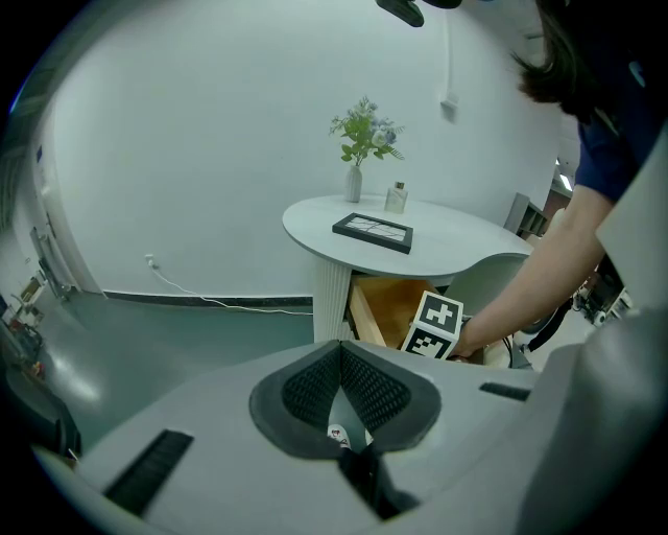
1. Depth estimate for the surface at (325, 295), please.
45.9 centimeters or so.
2. Looking at this photo, what's the depth of the surface at (230, 273)?
Somewhere near 85.3 centimeters.
3. Find the distance between the surface at (431, 135) and the camera.
57.3 centimeters, roughly.
4. So is the surface at (296, 175) further from the camera than 30 centimeters, would you say? (yes/no)
yes
5. For this image, determine the depth of the surface at (379, 243).
Roughly 28.0 centimeters from the viewpoint.
6. Looking at this photo, what's the depth of the surface at (285, 216)?
37.3 centimeters, roughly.
